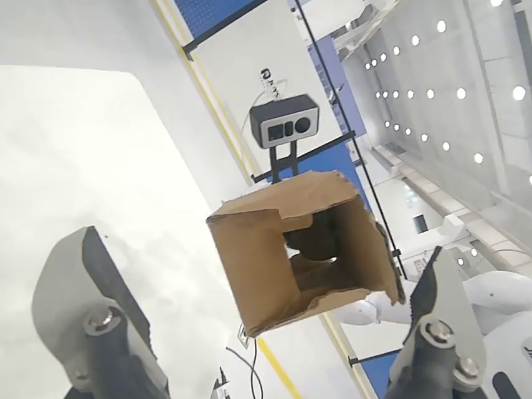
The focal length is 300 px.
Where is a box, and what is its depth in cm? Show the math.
Pixel: (254, 274)
Edges: (227, 278), (379, 227)
Span in the image = sqrt((379 - 227)^2 + (278 - 227)^2) = 160 px
Real span: about 9.1 cm
Distance = focal length * real span / span in the image = 300 * 9.1 / 160 = 17.1 cm
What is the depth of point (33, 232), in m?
0.338
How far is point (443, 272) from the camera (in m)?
0.102
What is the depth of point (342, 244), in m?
0.214
